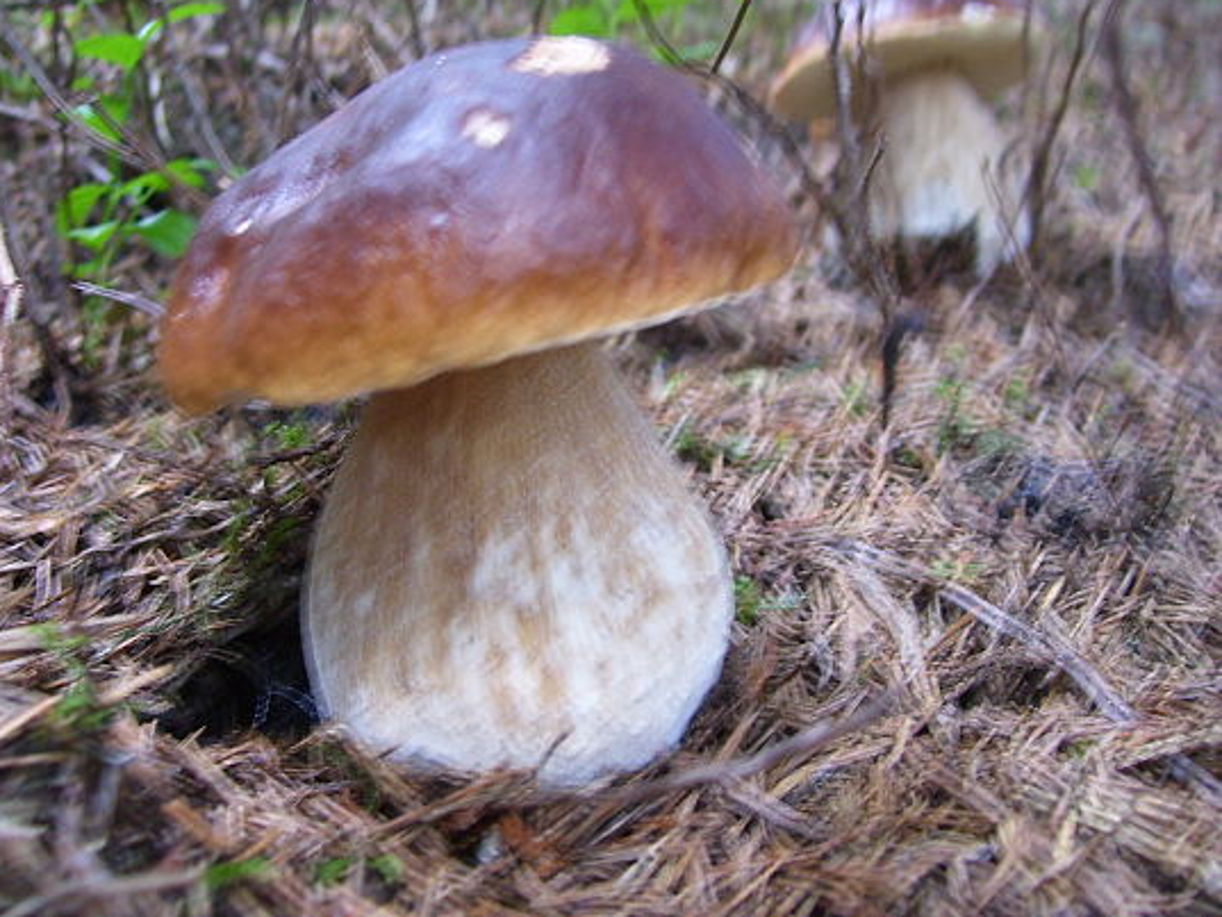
What's the actual width across the mushroom at (488, 392)? Answer: About 119mm
Could you check which is nearer to the camera, the mushroom at (488, 392) or the second mushroom at (922, 103)? Answer: The mushroom
